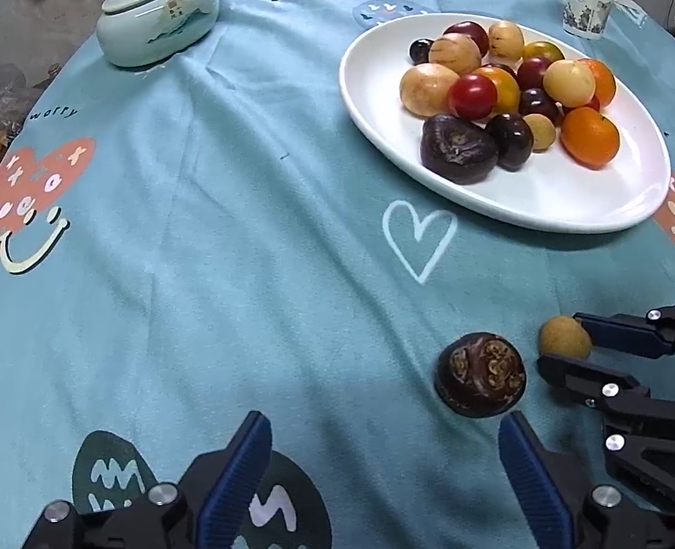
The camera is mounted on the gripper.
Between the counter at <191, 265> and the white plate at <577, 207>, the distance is 24.0 centimetres.
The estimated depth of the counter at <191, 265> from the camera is 21.6 centimetres.
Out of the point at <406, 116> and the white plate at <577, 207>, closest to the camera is the white plate at <577, 207>.
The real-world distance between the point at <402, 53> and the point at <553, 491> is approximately 32.5 centimetres.
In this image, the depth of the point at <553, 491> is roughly 6.8 centimetres.
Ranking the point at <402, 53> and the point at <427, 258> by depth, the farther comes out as the point at <402, 53>.
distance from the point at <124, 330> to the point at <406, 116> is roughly 22.6 centimetres
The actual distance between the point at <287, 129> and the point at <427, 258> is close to 13.6 centimetres.
